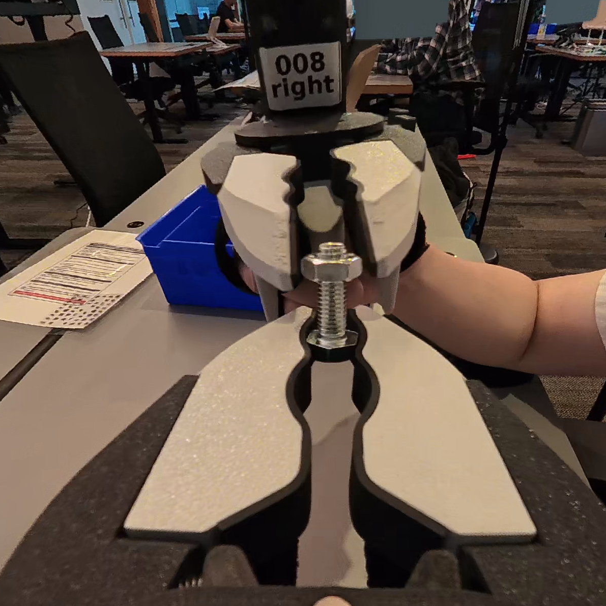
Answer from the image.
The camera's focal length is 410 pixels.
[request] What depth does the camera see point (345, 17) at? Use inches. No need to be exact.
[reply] 8
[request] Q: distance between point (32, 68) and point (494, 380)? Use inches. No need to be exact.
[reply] 49
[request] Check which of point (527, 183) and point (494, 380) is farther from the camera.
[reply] point (527, 183)
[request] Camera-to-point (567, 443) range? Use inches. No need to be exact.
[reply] 14
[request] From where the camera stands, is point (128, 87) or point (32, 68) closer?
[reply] point (32, 68)
